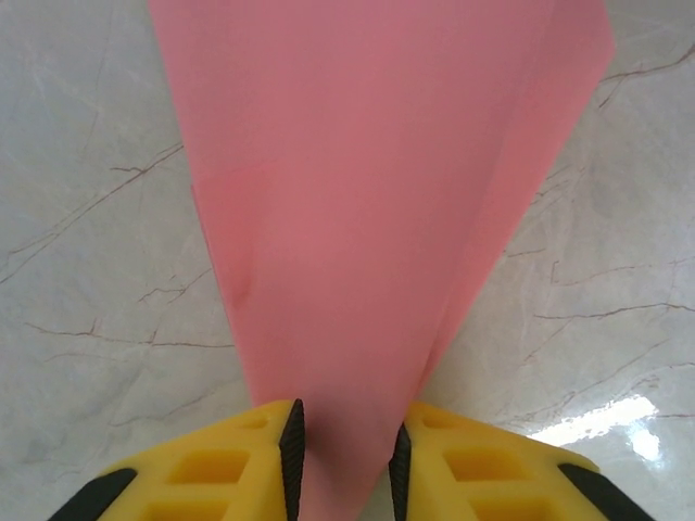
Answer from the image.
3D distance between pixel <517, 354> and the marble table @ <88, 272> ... 0.100 m
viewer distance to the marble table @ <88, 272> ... 0.099 m
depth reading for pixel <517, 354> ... 0.094 m
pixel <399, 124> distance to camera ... 0.093 m
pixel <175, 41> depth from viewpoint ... 0.098 m
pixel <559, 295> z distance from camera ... 0.093 m
